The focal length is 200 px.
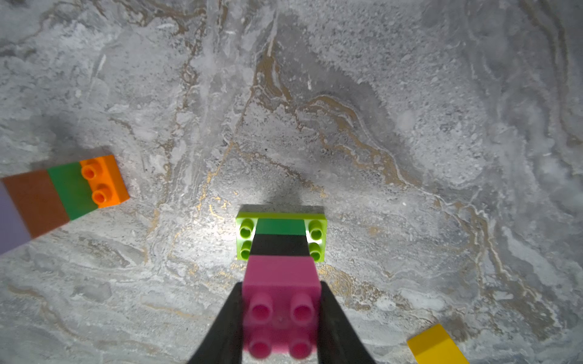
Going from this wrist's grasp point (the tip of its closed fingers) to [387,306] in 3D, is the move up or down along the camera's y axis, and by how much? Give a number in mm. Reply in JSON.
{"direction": "down", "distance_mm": 49}

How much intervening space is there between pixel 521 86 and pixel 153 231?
266 mm

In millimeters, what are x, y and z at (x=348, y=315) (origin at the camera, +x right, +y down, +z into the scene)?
(56, 108, 172)

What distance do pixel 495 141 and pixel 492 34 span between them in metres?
0.061

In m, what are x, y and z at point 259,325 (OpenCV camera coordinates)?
(-0.009, 0.053, 0.079)

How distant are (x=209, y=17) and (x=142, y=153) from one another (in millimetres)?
93

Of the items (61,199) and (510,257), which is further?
(510,257)

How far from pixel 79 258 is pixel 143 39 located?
164mm

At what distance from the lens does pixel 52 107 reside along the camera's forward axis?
0.135m

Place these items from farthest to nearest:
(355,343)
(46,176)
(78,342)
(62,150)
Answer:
(78,342)
(62,150)
(46,176)
(355,343)

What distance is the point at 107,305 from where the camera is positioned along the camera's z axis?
173mm

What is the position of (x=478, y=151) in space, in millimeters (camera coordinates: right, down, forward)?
(132, -17, 138)

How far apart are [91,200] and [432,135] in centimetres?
23.2

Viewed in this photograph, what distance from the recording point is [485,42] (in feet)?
0.401

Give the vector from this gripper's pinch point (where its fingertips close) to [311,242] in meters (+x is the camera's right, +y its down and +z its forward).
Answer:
(0.020, -0.008, 0.051)

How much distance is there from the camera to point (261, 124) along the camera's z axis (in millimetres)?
135

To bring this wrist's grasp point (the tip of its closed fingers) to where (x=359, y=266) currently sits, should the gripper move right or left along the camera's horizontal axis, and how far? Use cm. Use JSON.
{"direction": "right", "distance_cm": 6.0}

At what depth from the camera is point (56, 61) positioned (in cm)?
12.8

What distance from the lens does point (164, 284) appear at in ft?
0.549

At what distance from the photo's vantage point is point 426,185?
0.144m

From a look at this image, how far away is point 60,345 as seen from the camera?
18.5cm

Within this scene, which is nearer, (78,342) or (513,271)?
(513,271)

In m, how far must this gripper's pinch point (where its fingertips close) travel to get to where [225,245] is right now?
0.077

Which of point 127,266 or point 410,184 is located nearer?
point 410,184

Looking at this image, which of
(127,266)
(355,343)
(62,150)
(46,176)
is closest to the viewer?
(355,343)

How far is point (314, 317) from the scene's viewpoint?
8.0 centimetres

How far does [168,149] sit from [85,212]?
6.4cm
